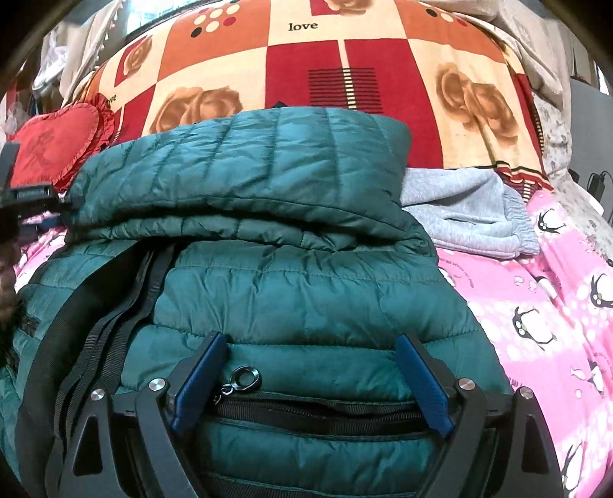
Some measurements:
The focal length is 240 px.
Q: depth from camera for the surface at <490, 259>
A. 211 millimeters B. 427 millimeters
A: A
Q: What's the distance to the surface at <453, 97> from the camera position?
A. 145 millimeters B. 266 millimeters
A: B
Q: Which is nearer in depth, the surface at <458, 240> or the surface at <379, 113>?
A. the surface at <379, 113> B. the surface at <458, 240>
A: B
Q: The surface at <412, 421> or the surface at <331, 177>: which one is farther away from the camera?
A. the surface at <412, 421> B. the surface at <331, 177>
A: B
